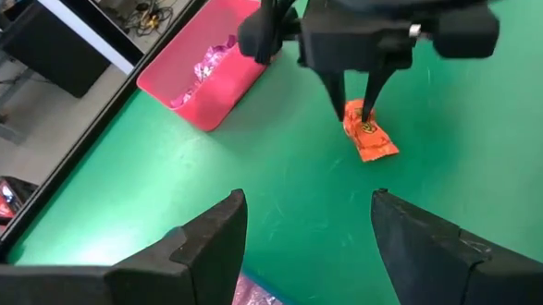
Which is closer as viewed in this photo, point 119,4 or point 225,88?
point 225,88

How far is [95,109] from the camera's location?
90.04 inches

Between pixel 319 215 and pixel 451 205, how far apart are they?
11.5cm

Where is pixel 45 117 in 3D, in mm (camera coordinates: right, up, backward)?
(-1886, 291, -2555)

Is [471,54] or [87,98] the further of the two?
[87,98]

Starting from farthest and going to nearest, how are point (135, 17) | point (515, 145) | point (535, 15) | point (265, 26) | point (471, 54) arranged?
point (135, 17) → point (535, 15) → point (515, 145) → point (265, 26) → point (471, 54)

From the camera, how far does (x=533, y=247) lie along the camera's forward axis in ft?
0.69

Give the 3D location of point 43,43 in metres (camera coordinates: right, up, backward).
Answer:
(-1.640, 0.782, -2.192)

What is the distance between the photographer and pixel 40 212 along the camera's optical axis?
0.49 meters

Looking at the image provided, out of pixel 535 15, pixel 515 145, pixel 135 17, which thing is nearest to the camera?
pixel 515 145

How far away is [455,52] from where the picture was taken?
19.2 centimetres

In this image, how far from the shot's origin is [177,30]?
1.870 feet

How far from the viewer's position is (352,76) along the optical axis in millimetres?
351

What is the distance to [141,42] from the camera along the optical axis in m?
2.61

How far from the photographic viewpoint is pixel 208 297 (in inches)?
2.74

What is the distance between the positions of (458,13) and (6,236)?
0.64 meters

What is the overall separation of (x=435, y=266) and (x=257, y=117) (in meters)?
0.33

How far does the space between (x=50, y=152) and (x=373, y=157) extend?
2.61m

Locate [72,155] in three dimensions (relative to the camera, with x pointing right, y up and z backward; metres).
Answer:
(-0.327, -0.005, -0.502)

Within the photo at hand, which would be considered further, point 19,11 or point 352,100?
point 19,11

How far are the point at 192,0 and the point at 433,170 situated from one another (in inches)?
21.15

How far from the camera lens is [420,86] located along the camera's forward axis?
12.11 inches

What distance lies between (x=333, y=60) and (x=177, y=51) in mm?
321
